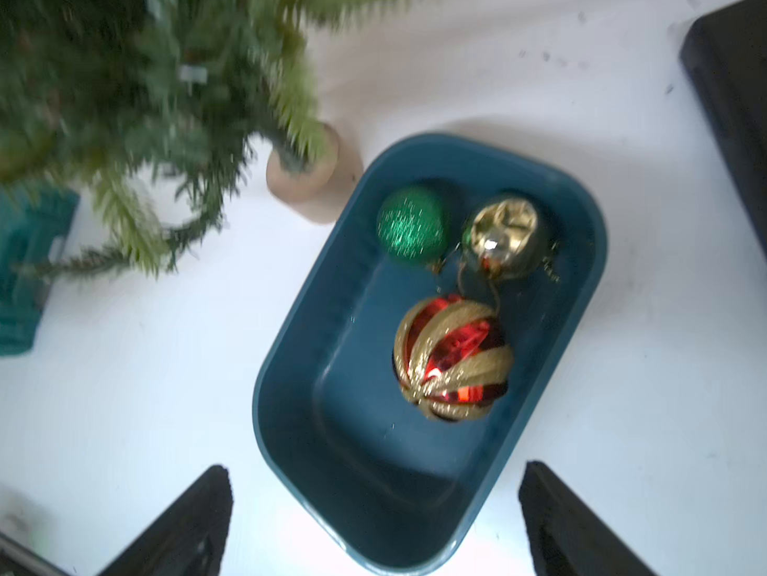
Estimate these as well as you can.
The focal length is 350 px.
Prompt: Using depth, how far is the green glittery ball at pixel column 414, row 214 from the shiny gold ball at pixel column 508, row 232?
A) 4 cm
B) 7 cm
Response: B

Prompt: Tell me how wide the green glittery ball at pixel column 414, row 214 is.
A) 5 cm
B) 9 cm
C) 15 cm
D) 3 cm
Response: A

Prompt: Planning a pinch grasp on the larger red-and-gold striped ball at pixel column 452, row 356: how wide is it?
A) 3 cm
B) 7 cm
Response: B

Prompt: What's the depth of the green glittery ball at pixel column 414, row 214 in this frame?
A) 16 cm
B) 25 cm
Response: B

